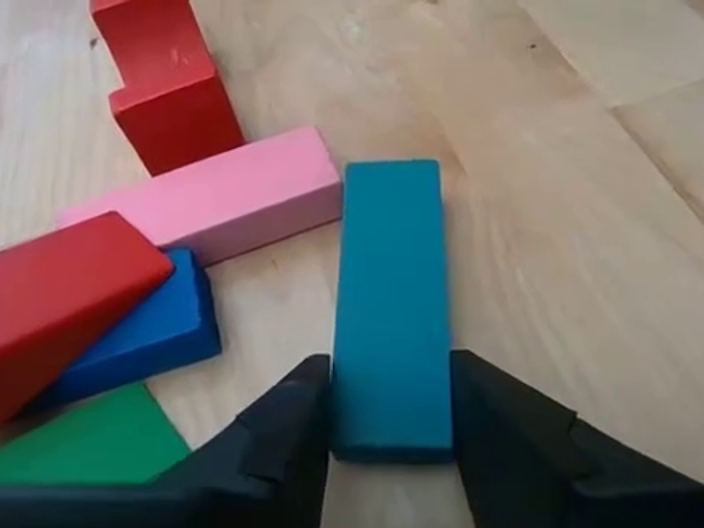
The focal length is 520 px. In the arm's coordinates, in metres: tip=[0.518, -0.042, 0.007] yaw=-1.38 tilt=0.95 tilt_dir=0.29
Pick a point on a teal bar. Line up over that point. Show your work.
Teal bar: pixel (391, 365)
Going straight down, the gripper lands at: (391, 383)
Offset right in the picture ≈ 0.000 m
Offset up in the picture ≈ 0.001 m
Picture right, in the arm's axes = (cos(yaw), sin(yaw)) = (cos(-1.38), sin(-1.38)) = (0.190, -0.982)
Picture up, in the arm's axes = (-sin(yaw), cos(yaw)) = (0.982, 0.190)
Move = offset right × picture right + offset up × picture up = 0.000 × (0.190, -0.982) + 0.001 × (0.982, 0.190) = (0.001, 0.000) m
Target = tip + move = (0.518, -0.042) + (0.001, 0.000) = (0.519, -0.042) m
Distance to move = √(0.001² + 0.000²) = 0.001 m
Lined up before moving (within 0.02 m)? 0.001 < 0.02, so yes
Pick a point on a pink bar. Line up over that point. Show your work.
Pink bar: pixel (255, 194)
Going straight down, the gripper lands at: (391, 383)
Offset right in the picture ≈ -0.031 m
Offset up in the picture ≈ 0.049 m
Picture right, in the arm's axes = (cos(yaw), sin(yaw)) = (cos(-1.38), sin(-1.38)) = (0.190, -0.982)
Picture up, in the arm's axes = (-sin(yaw), cos(yaw)) = (0.982, 0.190)
Move = offset right × picture right + offset up × picture up = -0.031 × (0.190, -0.982) + 0.049 × (0.982, 0.190) = (0.042, 0.040) m
Target = tip + move = (0.518, -0.042) + (0.042, 0.040) = (0.560, -0.002) m
Distance to move = √(0.042² + 0.040²) = 0.058 m
Lined up before moving (within 0.02 m)? 0.058 ≥ 0.02, so no
